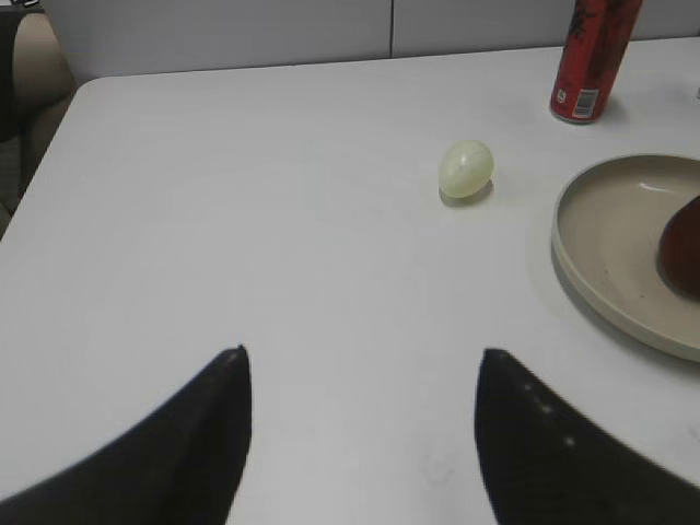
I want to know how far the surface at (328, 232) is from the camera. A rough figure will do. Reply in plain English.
Estimated at 45 cm.
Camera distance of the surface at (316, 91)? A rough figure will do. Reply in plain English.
I'd estimate 61 cm.
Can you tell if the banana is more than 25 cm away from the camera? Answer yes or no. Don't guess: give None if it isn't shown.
None
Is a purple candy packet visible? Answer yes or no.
No.
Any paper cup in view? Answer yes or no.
No.
